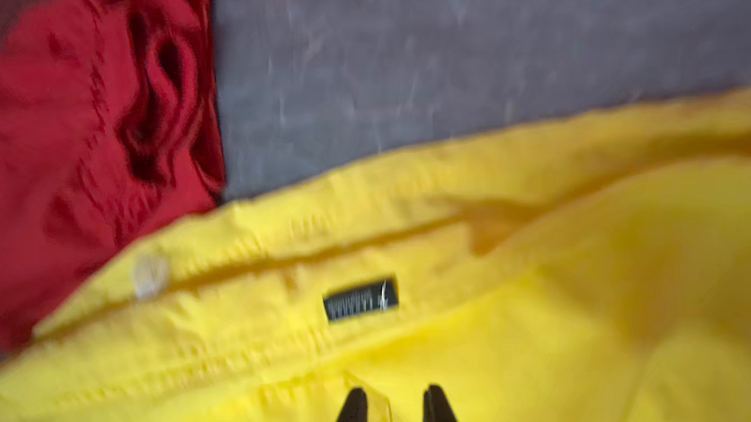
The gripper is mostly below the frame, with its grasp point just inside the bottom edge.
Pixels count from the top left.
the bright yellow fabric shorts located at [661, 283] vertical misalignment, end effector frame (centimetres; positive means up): -3
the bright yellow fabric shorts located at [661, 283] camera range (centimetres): 18
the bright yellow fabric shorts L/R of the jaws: right
